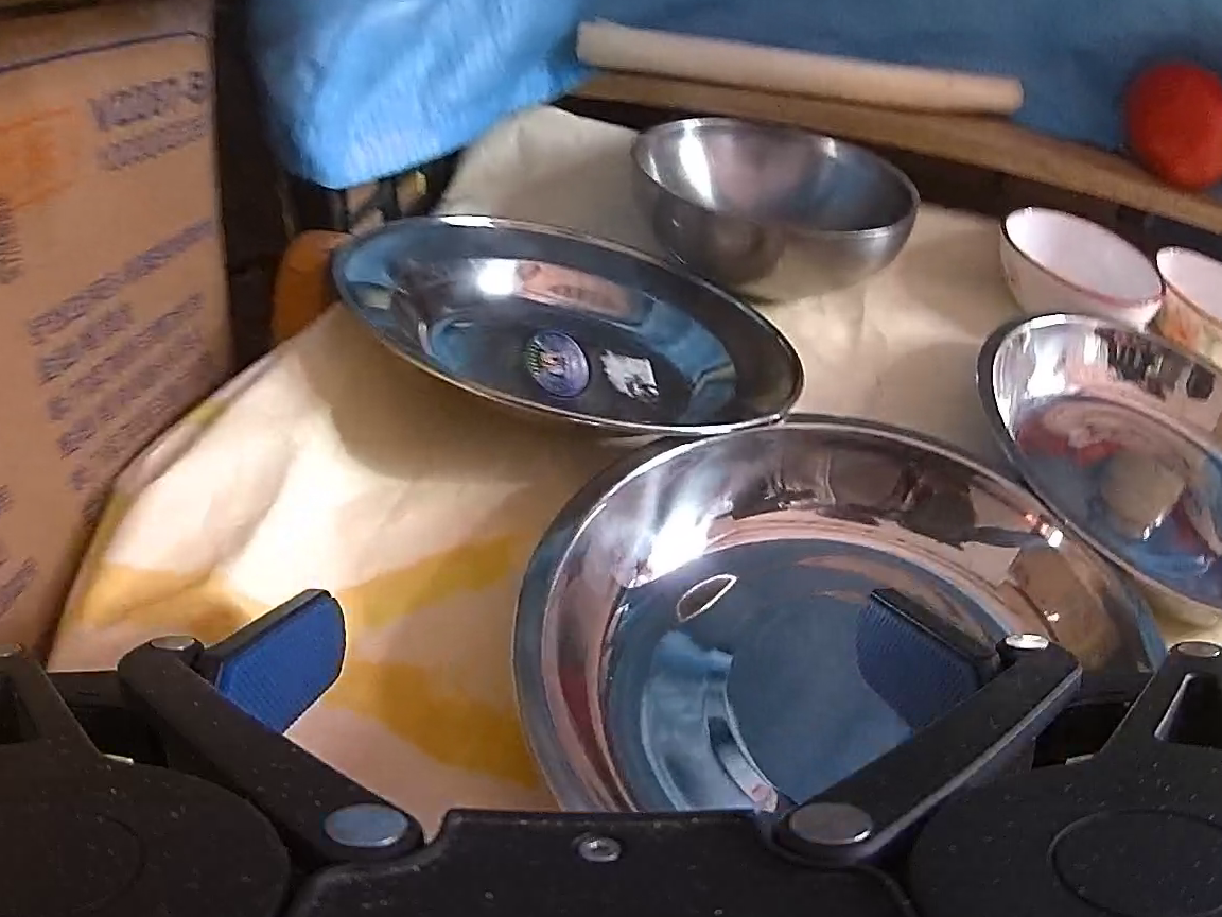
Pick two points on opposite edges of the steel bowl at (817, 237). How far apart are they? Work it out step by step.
Actual span: about 11.1 cm
Edge pixels: (635, 193), (910, 232)
Span in the image = sqrt((910 - 635)^2 + (232 - 193)^2) = 278 px
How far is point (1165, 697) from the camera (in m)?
0.072
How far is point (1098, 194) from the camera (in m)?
0.349
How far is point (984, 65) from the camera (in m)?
0.382
